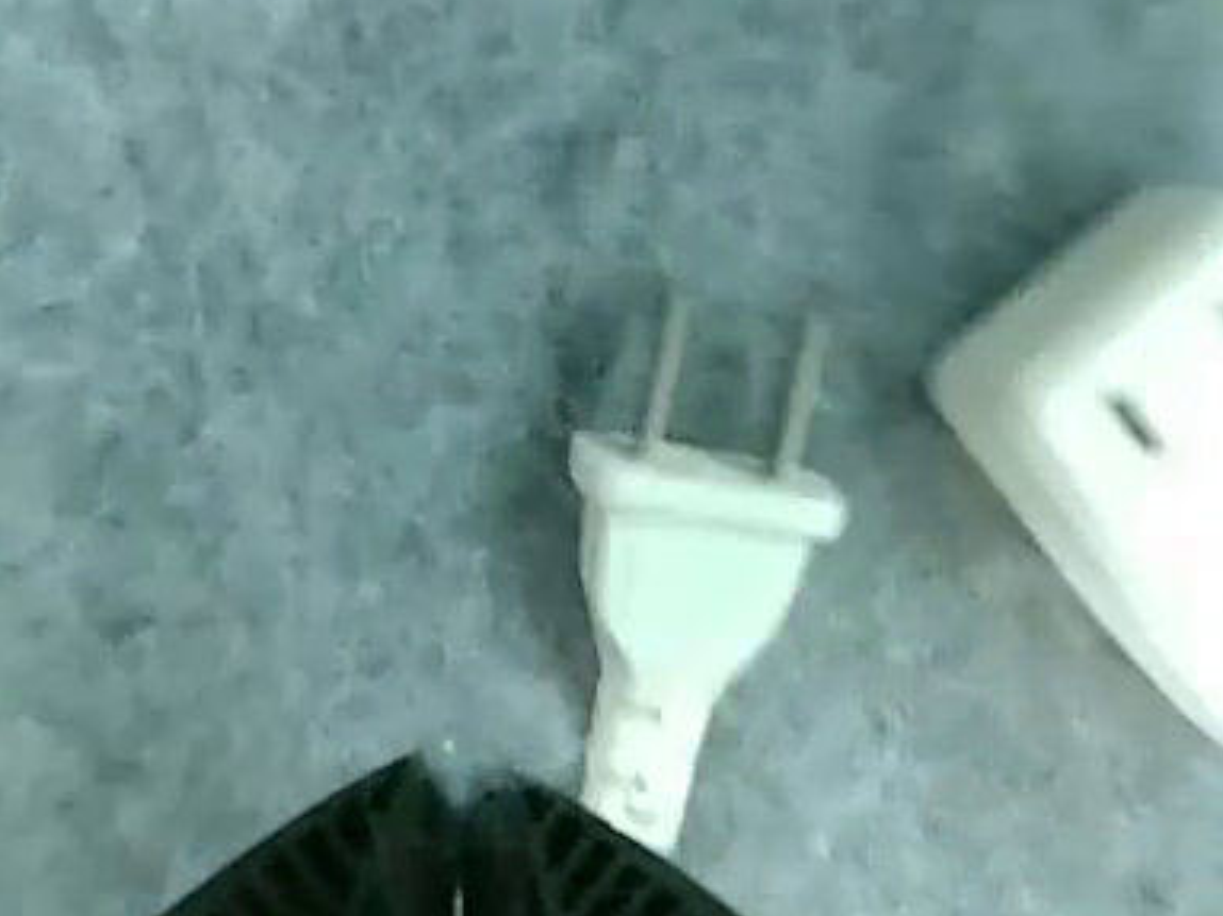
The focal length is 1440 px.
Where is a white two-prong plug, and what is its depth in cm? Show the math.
Position in the image: (694, 553)
Edges: (583, 579), (807, 570)
Size in the image = √((807 - 583)² + (579 - 570)²) = 224 px
Real size ≈ 2.1 cm
Depth = focal length × real size / size in the image = 1440 × 2.1 / 224 = 13.5 cm
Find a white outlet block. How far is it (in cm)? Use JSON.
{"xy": [1221, 489], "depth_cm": 12.6}
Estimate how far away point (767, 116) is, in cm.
13.6
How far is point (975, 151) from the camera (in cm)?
13.8
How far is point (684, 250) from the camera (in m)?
0.137
